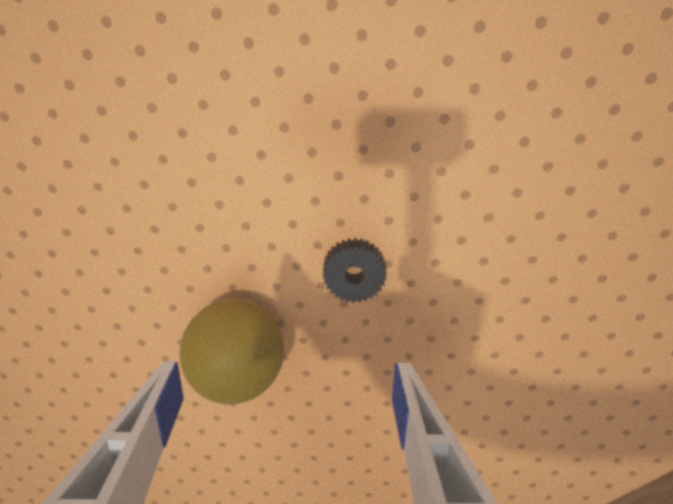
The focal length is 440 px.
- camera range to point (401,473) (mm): 378
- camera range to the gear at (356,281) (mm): 285
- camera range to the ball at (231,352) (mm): 250
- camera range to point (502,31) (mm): 231
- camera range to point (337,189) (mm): 269
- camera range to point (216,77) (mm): 241
